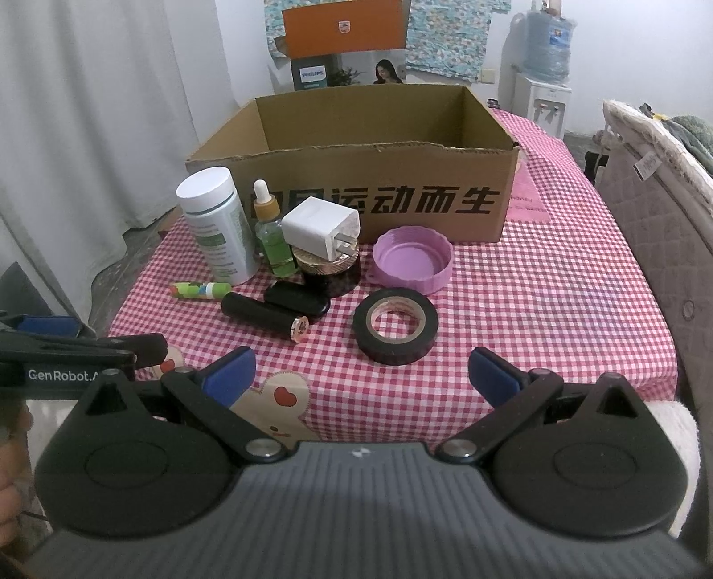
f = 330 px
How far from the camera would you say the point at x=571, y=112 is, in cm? About 156.3 cm
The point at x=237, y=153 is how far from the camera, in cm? About 38.7 cm
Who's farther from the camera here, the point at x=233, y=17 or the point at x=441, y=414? The point at x=233, y=17
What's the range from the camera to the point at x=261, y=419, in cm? About 24.0 cm
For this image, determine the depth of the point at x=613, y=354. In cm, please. About 22.3 cm
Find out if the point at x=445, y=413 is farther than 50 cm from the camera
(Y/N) N
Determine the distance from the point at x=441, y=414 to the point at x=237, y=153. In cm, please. About 37.4 cm
